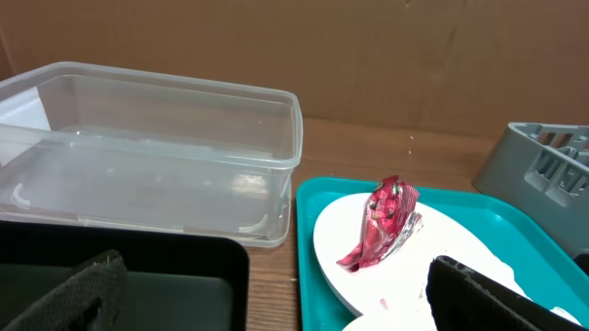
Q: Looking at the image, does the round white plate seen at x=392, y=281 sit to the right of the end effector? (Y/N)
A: Y
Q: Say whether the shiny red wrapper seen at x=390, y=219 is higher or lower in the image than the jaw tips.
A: The shiny red wrapper seen at x=390, y=219 is higher in the image.
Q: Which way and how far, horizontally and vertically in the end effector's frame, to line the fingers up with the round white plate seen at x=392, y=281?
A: Aligning the claw with the round white plate seen at x=392, y=281 in the gripper's frame takes 4.3 in to the right and 6.5 in down.
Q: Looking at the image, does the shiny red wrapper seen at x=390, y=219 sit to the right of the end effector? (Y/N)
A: Y
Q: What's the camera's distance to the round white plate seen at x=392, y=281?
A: Close to 11.7 in.
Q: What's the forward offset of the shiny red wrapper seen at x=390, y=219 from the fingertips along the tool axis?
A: Around 8.0 in to go.
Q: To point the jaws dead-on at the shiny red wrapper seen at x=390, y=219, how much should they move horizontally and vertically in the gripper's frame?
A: Shift 4.7 in to the right and 5.4 in down.
